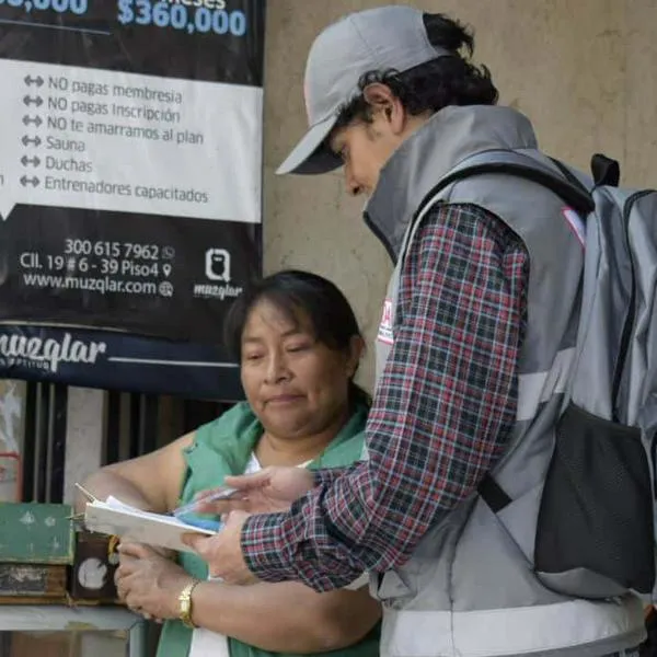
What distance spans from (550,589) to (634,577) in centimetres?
12

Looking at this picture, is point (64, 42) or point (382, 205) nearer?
point (382, 205)

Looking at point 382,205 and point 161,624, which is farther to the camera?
point 161,624

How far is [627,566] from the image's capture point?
1.90 m

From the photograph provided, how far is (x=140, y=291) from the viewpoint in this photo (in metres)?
4.07

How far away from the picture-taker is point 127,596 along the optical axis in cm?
292

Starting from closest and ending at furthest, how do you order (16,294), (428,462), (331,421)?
(428,462) → (331,421) → (16,294)

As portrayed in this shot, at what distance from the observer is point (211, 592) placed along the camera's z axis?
277cm

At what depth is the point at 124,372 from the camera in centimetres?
403

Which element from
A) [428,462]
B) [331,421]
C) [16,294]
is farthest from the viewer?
[16,294]

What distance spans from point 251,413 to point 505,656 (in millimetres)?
1284

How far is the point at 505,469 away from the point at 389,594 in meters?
0.26

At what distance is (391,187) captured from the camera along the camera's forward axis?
83.4 inches

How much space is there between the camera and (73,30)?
13.3 feet

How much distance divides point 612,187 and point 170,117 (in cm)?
218

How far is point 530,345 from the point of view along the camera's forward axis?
6.42 feet

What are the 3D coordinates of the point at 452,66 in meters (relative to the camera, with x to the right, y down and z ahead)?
(0.19, -0.41, 2.24)

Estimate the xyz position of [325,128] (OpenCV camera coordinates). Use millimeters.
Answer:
(-4, -310, 2244)

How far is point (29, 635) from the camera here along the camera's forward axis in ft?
10.8

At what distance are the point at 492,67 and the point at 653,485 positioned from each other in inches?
116

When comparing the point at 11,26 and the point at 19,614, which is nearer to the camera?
the point at 19,614

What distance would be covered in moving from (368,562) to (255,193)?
2293mm

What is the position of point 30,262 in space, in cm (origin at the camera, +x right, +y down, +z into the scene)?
(-82, -18, 398)
